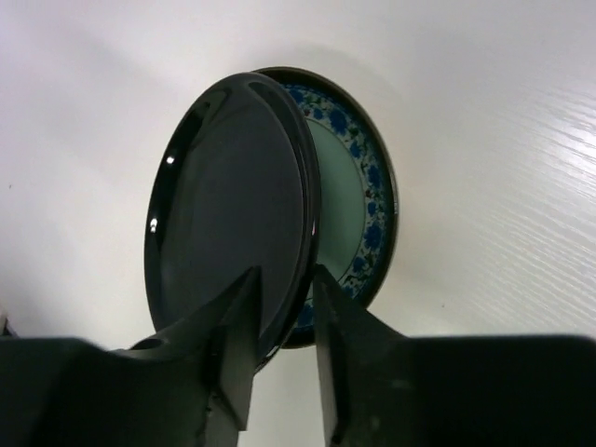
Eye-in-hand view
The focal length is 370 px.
Q1. Distance of the black plate seen at (233, 214) from the lens, in centimetres? Format: JSON
A1. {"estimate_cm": 17.9}

Q2. So how far away from us is pixel (353, 259) in this picture, in centimetres? Format: JSON
A2. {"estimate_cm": 18.1}

Q3. Need depth of pixel (363, 121) from the camera. Report lengths in centimetres. Format: JSON
A3. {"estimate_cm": 16.5}

Q4. Compare the depth of pixel (139, 14) and pixel (516, 99). Which is farther? Format: JSON
A4. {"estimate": "pixel (139, 14)"}

Q5. In this picture, how far from the camera is pixel (557, 115), in centimetres? Format: JSON
A5. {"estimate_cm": 15.4}

Q6. What's the straight distance from the black plate seen at (233, 214) over to pixel (139, 14), in centimetres? Format: JSON
A6. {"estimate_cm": 20.3}

